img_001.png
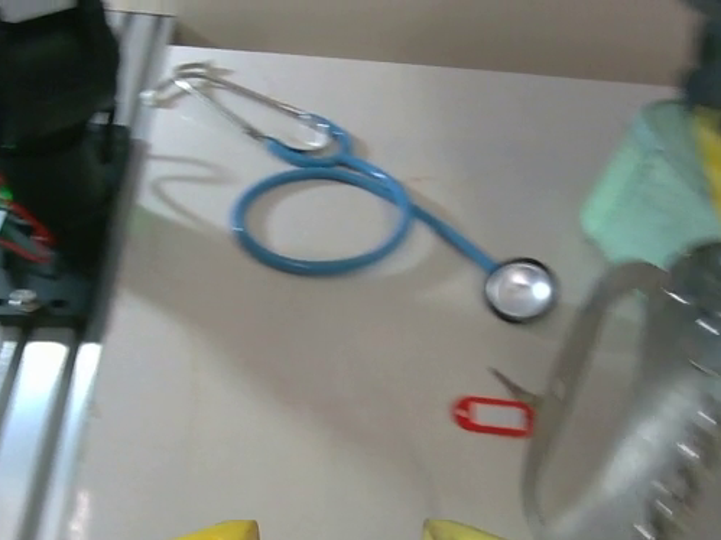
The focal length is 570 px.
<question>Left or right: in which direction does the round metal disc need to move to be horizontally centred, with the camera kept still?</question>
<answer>left</answer>
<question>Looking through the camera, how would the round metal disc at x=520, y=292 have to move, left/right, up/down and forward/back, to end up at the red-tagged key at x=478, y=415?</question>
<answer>0.040 meters left, then 0.076 meters down, then 0.049 meters back</answer>
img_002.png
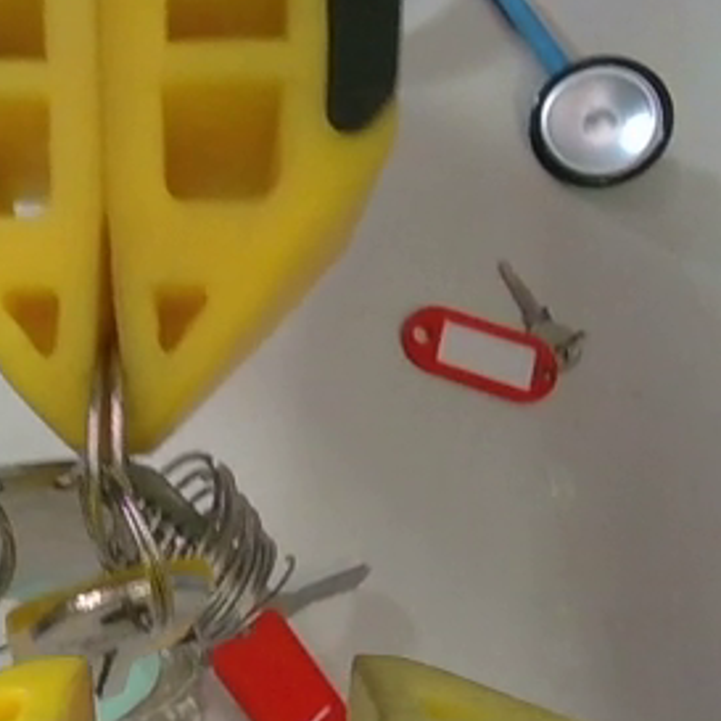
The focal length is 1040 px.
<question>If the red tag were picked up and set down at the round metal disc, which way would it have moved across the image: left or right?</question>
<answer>right</answer>
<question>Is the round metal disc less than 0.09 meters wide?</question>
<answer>yes</answer>
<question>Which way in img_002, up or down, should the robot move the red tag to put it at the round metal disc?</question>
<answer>up</answer>
